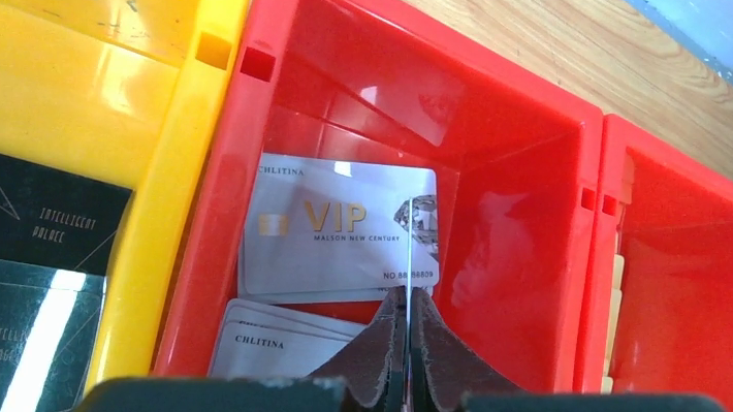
Determine if the black card located at (x=43, y=212) sits right or left of the white vip card located at (x=328, y=222) in the picture.
left
If we drive the gripper forward 9.7 centimeters, do the fingertips stop short of the point where they'd be even with the white vip card located at (x=328, y=222)? Return a boolean.
False
